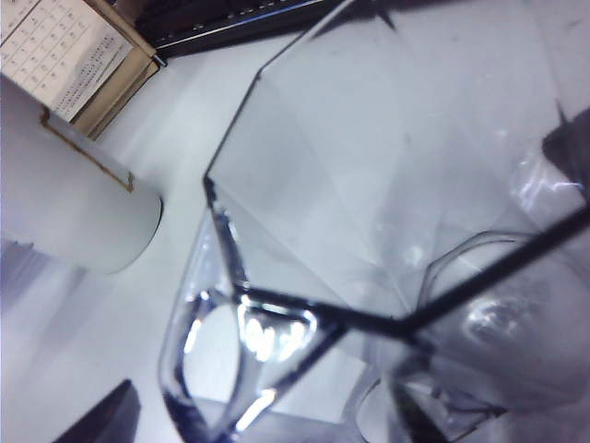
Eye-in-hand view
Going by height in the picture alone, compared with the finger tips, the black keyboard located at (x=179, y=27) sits higher.
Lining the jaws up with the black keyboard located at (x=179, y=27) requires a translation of 11.2 centimetres left and 2.9 centimetres up.
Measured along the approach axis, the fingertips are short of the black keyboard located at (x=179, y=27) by 36.7 centimetres.
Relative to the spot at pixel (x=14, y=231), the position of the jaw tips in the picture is lower.
